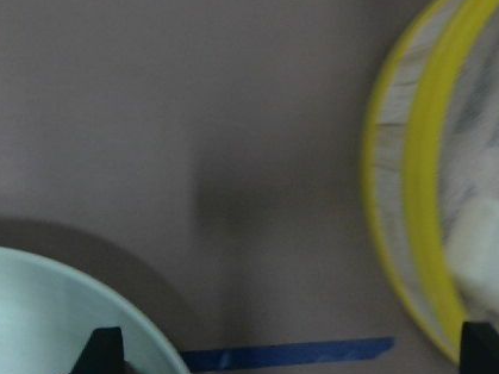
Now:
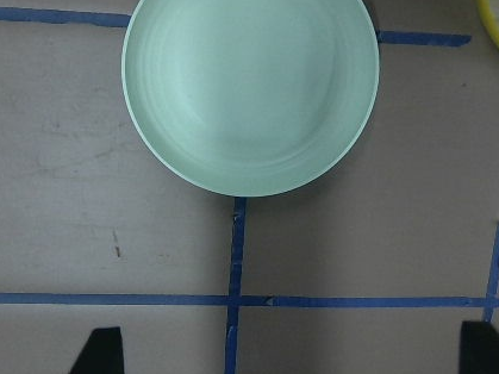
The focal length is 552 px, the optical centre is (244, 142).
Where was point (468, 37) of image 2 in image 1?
[389, 340]
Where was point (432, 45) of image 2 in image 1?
[326, 363]
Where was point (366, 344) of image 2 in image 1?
out of view
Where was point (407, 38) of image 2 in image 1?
[278, 357]
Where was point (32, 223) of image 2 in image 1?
out of view
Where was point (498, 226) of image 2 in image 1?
out of view
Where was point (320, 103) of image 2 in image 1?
out of view
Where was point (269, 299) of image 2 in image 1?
out of view
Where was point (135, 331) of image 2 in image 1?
out of view
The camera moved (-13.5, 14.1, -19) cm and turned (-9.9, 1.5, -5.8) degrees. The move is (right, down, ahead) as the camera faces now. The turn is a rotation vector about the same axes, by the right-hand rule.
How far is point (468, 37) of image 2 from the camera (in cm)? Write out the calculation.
In image 1: (389, 340)
Lens distortion: small
With the camera's turn undone = (389, 340) rotated by (9.9, -1.5, 5.8) degrees = (352, 249)
Disparity in y = 249 − 37 = 212 px
Pixels from centre = 249 − 142 = 107 px
Depth = (focal length × move down − pixels from centre × move ahead) / disparity = (552 × 14.1 − 107 × (-19)) / 212 = (7783.2 − (-2033)) / 212 = 9816.2 / 212 = 46.3 cm
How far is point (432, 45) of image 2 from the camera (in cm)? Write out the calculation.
In image 1: (326, 363)
Lens distortion: small
With the camera's turn undone = (326, 363) rotated by (9.9, -1.5, 5.8) degrees = (291, 264)
Disparity in y = 264 − 45 = 219 px
Pixels from centre = 264 − 142 = 122 px
Depth = (focal length × move down − pixels from centre × move ahead) / disparity = (552 × 14.1 − 122 × (-19)) / 219 = (7783.2 − (-2318)) / 219 = 10101.2 / 219 = 46.1 cm
